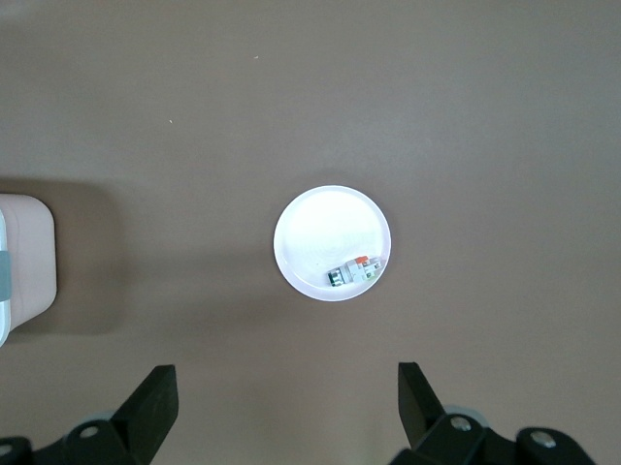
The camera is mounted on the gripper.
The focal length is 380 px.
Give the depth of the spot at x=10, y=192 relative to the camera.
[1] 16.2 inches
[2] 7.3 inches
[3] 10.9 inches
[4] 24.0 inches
4
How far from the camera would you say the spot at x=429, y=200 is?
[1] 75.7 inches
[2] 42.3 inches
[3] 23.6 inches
3
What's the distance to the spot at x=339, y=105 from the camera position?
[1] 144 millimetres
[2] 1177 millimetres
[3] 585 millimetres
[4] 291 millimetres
3
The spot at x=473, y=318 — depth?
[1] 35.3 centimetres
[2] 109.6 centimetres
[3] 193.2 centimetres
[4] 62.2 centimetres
4
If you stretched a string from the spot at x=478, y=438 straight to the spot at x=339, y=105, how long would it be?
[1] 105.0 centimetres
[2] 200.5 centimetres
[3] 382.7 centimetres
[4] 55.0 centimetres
4
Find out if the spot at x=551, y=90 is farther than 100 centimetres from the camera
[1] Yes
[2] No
2
